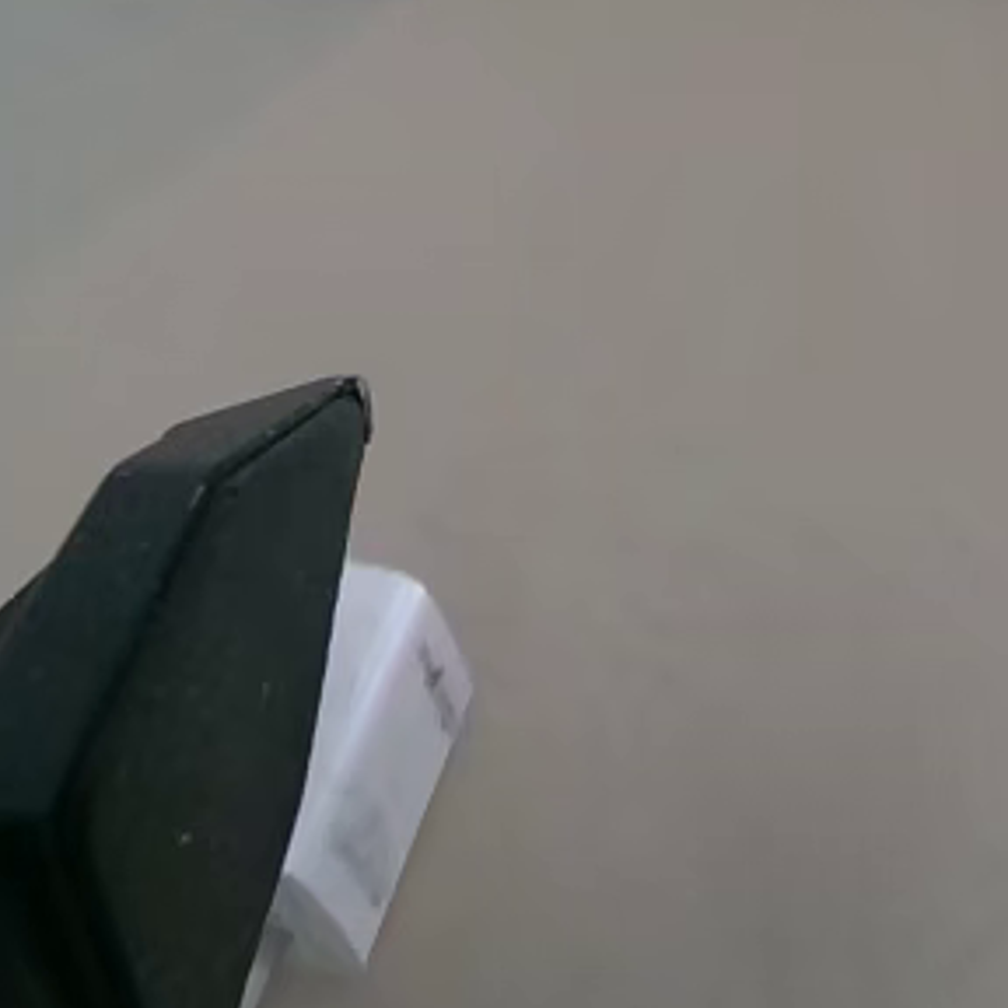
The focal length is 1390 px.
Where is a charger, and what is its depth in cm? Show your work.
Pixel: (365, 782)
Edge pixels: (328, 969), (419, 584)
Apparent span = √((419 − 328)² + (969 − 584)²) = 396 px
True span ≈ 5.5 cm
Distance from the camera = focal length × true span ÷ apparent span = 1390 × 5.5 ÷ 396 = 19.3 cm
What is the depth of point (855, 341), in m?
0.265
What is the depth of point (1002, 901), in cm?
18.9
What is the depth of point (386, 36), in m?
0.357
